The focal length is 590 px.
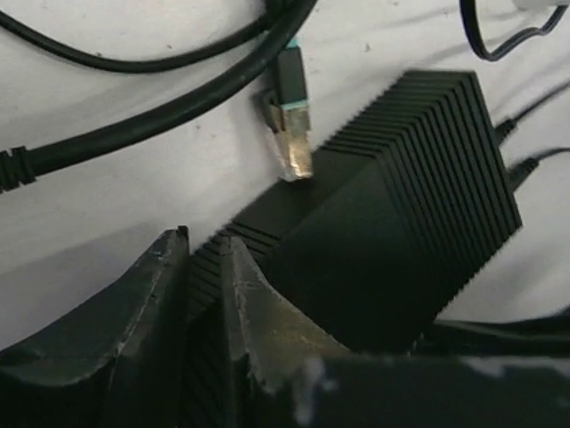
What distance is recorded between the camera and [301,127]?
0.174 metres

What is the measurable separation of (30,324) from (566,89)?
0.819ft

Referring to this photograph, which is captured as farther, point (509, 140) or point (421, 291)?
point (509, 140)

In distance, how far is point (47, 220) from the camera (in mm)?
145

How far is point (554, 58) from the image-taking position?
0.887ft

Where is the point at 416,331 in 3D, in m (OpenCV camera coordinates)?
(0.039, 0.035, 0.185)

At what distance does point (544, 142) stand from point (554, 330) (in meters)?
0.093

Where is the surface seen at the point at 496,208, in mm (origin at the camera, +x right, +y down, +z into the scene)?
(67, -2, 196)

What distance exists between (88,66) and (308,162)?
69mm

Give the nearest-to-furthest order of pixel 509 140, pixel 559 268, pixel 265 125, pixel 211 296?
pixel 211 296 → pixel 265 125 → pixel 509 140 → pixel 559 268

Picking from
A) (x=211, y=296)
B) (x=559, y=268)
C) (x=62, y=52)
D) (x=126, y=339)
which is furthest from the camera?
(x=559, y=268)

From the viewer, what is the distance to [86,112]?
5.74 inches

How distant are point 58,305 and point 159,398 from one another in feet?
0.176

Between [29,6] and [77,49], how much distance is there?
0.015 meters

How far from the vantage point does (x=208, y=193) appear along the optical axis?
0.566ft

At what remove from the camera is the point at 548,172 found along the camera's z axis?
0.927ft

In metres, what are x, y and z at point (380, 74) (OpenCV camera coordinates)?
(0.033, -0.049, 0.207)

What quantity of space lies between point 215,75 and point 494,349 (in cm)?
13.0

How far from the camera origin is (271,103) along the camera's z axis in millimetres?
175

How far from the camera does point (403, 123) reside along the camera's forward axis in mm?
170

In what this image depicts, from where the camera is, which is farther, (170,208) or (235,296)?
(170,208)

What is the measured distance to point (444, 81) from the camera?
18.3cm

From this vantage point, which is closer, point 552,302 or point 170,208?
point 170,208
